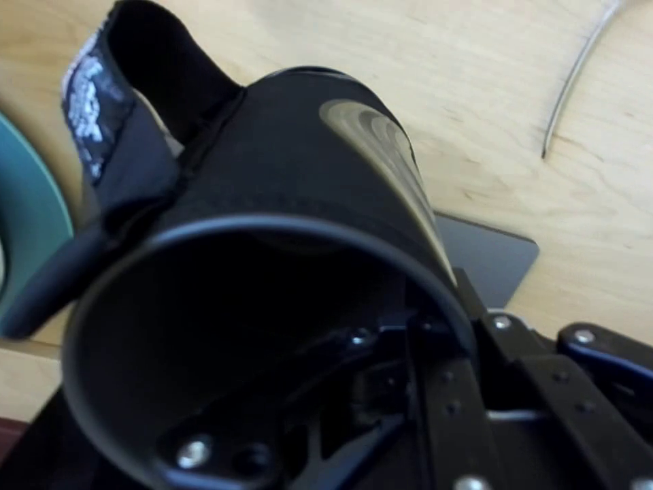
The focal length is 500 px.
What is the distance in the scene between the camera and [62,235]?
40.0cm

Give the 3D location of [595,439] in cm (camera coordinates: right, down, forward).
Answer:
(4.2, 3.1, 7.7)

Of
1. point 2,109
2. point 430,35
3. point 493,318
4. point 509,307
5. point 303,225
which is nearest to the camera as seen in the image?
point 303,225

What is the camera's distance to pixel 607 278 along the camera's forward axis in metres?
0.427

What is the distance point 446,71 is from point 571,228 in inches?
6.71

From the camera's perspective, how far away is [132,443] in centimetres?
13.1

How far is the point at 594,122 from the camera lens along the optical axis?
352mm

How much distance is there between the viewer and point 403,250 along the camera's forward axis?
0.106 meters

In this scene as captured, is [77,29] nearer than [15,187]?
Yes

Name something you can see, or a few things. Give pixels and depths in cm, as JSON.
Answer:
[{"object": "blue-green dish", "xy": [35, 218], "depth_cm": 39.0}]

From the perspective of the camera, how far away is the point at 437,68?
0.337 m

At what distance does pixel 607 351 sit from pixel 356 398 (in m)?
0.058

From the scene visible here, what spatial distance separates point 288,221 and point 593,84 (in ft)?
1.057

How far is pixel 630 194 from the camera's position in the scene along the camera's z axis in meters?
0.382

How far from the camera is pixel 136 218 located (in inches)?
4.12

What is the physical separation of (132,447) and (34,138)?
32.2cm

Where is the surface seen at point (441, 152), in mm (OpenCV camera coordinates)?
(86, -69, 370)
